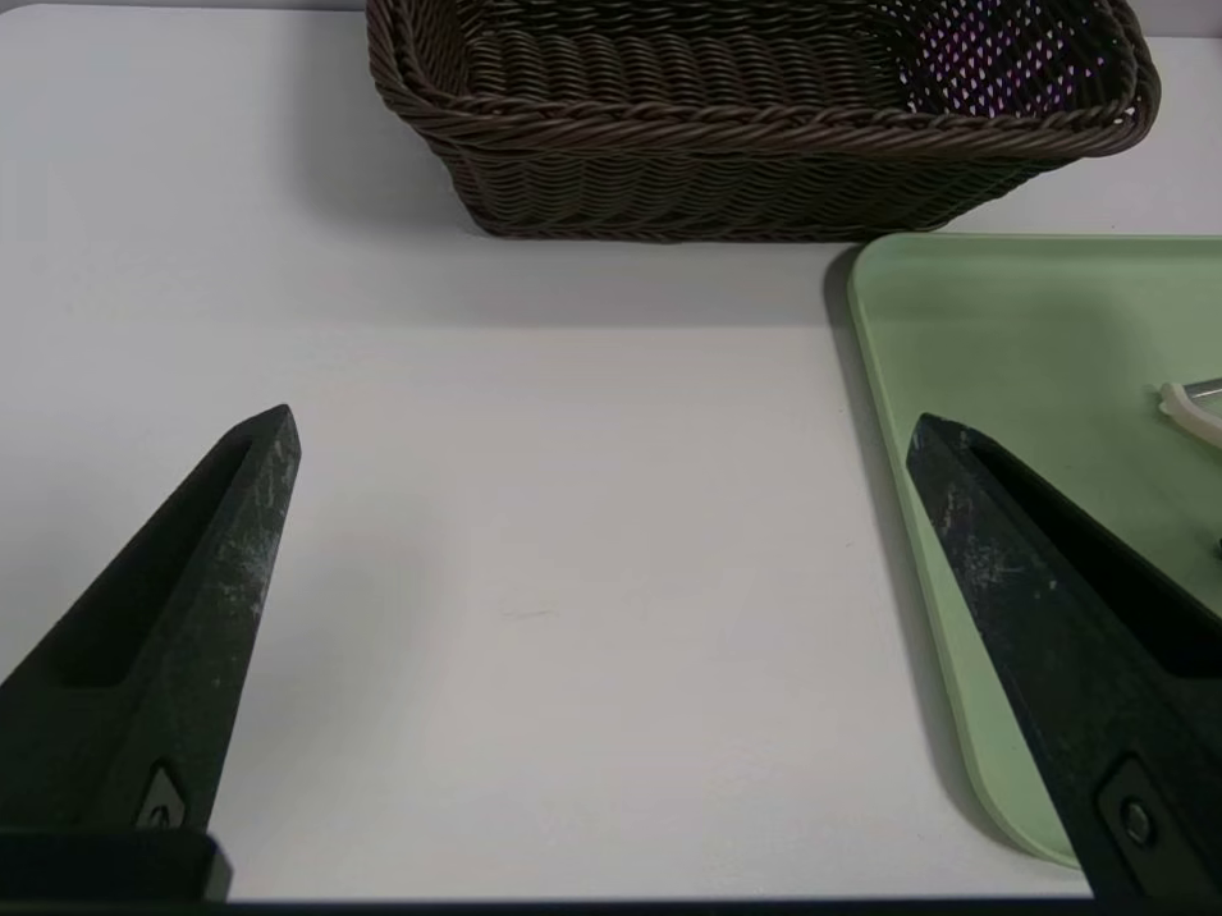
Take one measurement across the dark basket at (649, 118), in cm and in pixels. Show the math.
True size ≈ 27.5 cm
Edge pixels: (402, 117), (1153, 117)
Size in the image = 1153 - 402 = 751 px
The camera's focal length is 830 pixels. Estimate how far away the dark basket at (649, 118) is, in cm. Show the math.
Depth = focal length · true size / size in the image = 830 · 27.5 / 751 = 30.4 cm
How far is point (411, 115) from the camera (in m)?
0.280
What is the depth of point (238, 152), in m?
0.398
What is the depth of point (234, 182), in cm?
39.0
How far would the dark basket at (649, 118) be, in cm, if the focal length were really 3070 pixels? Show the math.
Depth = focal length · true size / size in the image = 3070 · 27.5 / 751 = 112.4 cm
